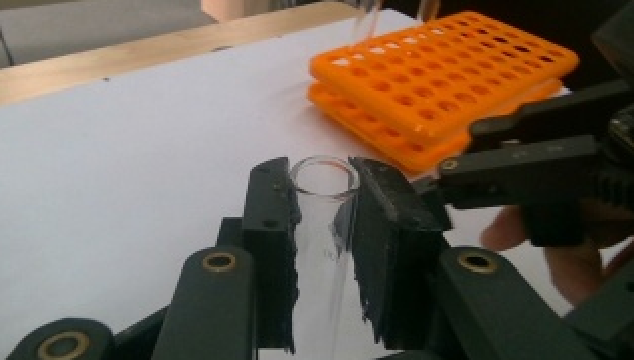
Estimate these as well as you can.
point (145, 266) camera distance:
23.4 centimetres.
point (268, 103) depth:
37.9 centimetres.
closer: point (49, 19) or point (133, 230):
Point (133, 230).
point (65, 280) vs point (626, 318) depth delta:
12.7 centimetres.
